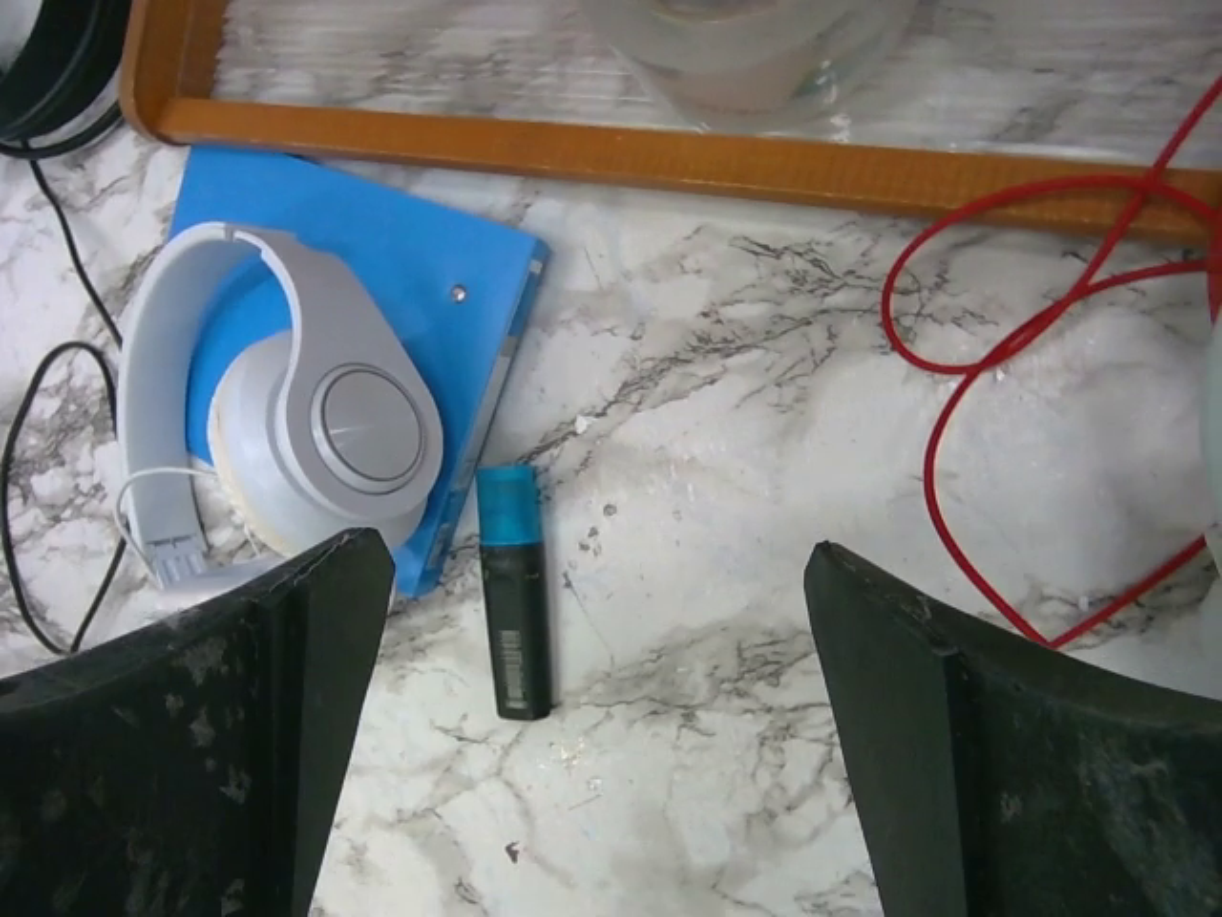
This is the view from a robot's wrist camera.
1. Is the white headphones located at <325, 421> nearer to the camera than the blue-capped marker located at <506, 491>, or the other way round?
the white headphones
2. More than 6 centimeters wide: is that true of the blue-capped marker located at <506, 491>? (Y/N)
N
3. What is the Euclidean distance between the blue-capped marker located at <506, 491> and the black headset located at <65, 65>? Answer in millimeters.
about 351 millimeters
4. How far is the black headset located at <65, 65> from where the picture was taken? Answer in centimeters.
about 40.0 centimeters
